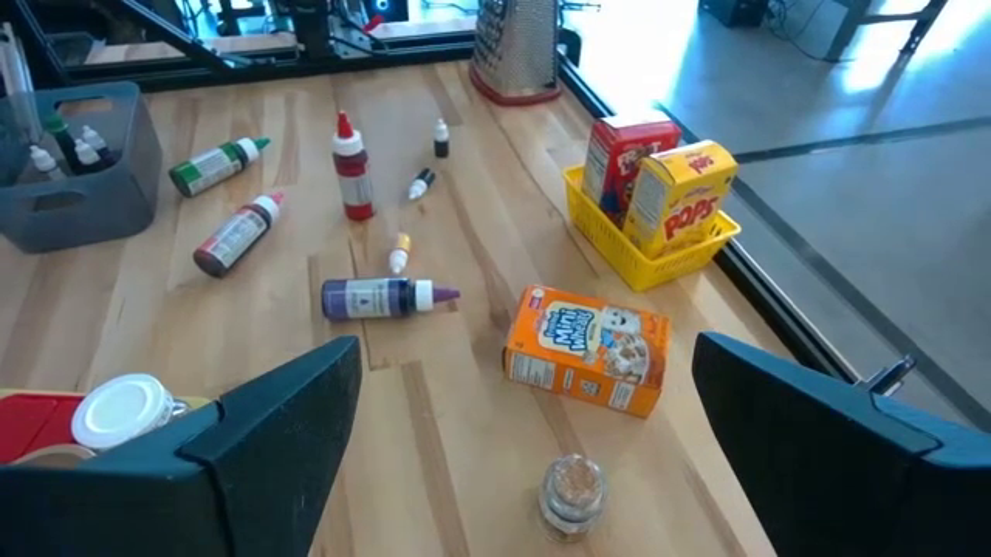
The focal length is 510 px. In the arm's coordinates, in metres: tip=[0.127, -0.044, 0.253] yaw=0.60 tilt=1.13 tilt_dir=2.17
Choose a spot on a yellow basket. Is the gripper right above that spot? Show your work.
Yellow basket: pixel (632, 248)
Going straight down, the gripper lands: below the image
Gap right in the image ≈ 0.116 m
Gap up in the image ≈ 0.274 m
Image right, in the arm's axes = (cos(yaw), sin(yaw)) = (cos(0.60), sin(0.60)) = (0.825, 0.565)
Image up, in the arm's axes = (-sin(yaw), cos(yaw)) = (-0.565, 0.825)
Move = gap right × image right + gap up × image up = 0.116 × (0.825, 0.565) + 0.274 × (-0.565, 0.825) = (-0.059, 0.292) m
New position = tip + move = (0.127, -0.044) + (-0.059, 0.292) = (0.068, 0.248) m
Distance to move = √((-0.059)² + 0.292²) = 0.298 m
Lined up (within 0.02 m)? 0.298 ≥ 0.02, so no
